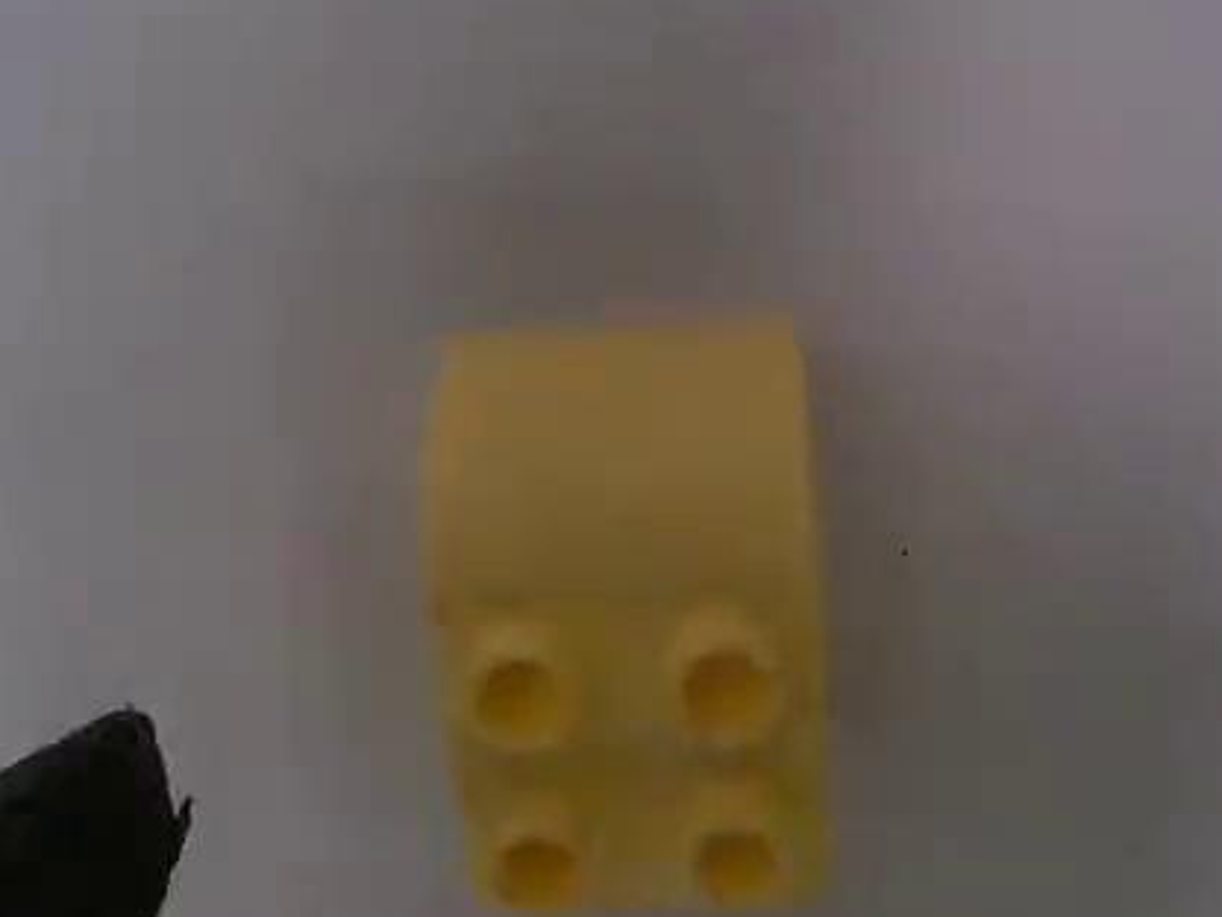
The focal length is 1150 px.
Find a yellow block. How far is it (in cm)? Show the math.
Pixel: (635, 627)
Edges: (607, 330), (641, 911)
Size in pixels = sqrt((641 - 607)**2 + (911 - 330)**2) = 582 px
Physical size ~ 4.8 cm
Distance from the camera = focal length * physical size / size in pixels = 1150 * 4.8 / 582 = 9.5 cm
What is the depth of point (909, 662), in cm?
11.7
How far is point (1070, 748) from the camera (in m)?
0.120
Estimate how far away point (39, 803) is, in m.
0.077
